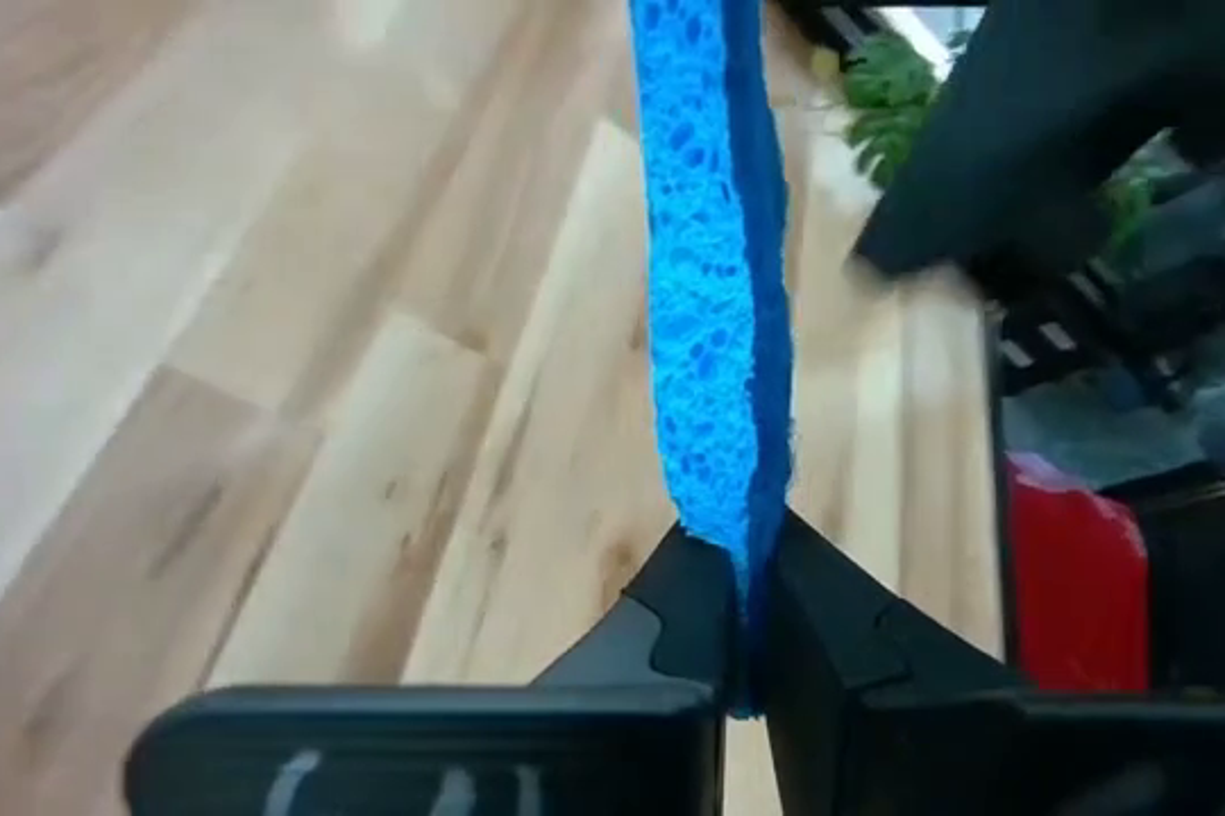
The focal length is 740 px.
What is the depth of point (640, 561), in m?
0.267
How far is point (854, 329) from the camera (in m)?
0.415
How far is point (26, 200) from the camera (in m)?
0.181
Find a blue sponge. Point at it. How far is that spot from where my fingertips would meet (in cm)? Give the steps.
Where the fingertips would meet: pixel (749, 543), depth ~ 11.0 cm
Blue sponge: pixel (708, 125), depth ~ 8.5 cm
Forward = object depth - fingertip depth = 8.5 - 11.0 = -2.5 cm
Right of the fingertips ~ -0.7 cm
Down from the fingertips ~ -5.2 cm
Total distance = sqrt(forward**2 + right**2 + down**2) = sqrt((-2.5)**2 + (-0.7)**2 + (-5.2)**2) = 5.8 cm
